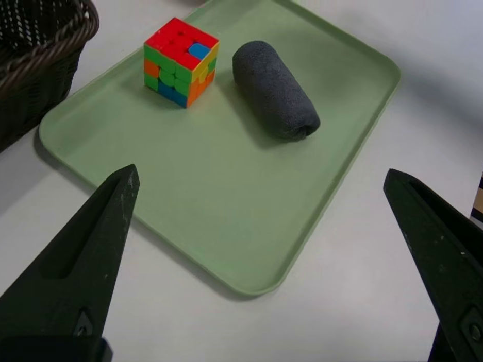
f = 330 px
Give the depth of the dark grey rolled cloth at (275, 90) relative to the camera. [mm]
335 millimetres
Measure the width of the puzzle cube at (179, 62) from the image. [mm]
83 millimetres
Would you mind estimating how wide the dark grey rolled cloth at (275, 90) is? [mm]
56 millimetres
In this picture, how far from the camera is the puzzle cube at (179, 62)? [mm]
312 millimetres
